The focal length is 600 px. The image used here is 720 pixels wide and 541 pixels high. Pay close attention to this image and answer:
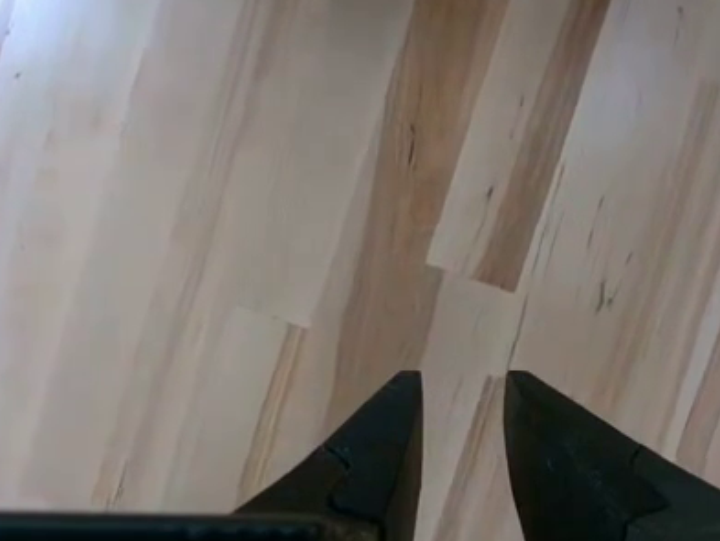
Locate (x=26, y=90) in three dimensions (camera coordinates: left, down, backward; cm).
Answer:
(18.2, -9.8, -34.6)

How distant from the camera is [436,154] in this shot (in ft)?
0.916

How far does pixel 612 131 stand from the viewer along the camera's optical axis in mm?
257

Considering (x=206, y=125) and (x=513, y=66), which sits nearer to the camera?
(x=513, y=66)

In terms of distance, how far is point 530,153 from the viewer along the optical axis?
0.267 meters

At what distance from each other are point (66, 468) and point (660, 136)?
0.340 metres

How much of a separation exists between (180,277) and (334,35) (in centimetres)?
14.4

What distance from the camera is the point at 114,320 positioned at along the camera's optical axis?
0.323m

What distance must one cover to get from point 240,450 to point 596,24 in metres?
0.263

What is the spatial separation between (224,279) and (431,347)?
0.363 ft

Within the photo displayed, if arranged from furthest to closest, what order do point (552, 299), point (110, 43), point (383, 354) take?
point (110, 43) → point (383, 354) → point (552, 299)

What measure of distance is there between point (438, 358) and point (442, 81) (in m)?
0.130

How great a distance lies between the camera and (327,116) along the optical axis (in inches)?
11.64

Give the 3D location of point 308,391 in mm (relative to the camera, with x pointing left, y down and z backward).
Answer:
(24, 59, -291)

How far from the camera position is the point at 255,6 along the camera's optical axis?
310mm

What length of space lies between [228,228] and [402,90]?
11.0 centimetres

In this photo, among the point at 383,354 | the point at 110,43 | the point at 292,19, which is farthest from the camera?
the point at 110,43

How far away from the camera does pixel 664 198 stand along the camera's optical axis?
0.249 metres

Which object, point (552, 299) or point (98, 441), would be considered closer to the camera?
point (552, 299)

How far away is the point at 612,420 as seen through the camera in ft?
0.819

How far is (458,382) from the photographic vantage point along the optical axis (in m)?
0.270

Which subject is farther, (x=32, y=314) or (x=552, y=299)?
(x=32, y=314)

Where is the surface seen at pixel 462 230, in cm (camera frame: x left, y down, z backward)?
(-4.8, -1.9, -27.4)
